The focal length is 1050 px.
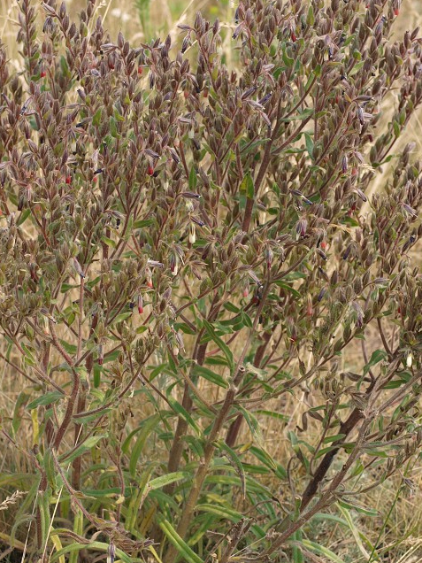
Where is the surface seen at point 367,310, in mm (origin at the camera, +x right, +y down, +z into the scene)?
(393, 72, 2617)

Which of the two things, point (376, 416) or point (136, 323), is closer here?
point (376, 416)

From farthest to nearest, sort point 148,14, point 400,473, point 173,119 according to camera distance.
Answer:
point 148,14 → point 400,473 → point 173,119

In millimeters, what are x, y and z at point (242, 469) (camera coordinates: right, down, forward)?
(82, 481, 2676)

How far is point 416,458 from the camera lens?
3.10 metres

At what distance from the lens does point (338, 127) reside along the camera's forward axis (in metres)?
2.44

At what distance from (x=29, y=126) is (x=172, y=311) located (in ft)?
1.88

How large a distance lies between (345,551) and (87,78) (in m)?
1.60

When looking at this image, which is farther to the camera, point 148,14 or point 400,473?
point 148,14

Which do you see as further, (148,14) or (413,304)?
(148,14)

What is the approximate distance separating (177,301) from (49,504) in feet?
4.07

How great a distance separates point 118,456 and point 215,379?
0.31 m

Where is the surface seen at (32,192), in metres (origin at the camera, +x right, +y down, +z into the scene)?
(-0.41, -0.20, 2.42)

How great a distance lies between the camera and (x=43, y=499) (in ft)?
8.55

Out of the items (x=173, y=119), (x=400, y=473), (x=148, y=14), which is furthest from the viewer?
(x=148, y=14)

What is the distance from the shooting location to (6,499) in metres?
2.85

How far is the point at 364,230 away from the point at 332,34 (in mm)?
477

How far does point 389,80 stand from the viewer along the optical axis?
8.37 feet

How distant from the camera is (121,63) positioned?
2.47 meters

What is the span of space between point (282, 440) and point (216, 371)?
1.06 feet

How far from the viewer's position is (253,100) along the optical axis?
2.36 m

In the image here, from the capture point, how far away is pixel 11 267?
7.97 ft

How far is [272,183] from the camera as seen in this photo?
2.72 metres
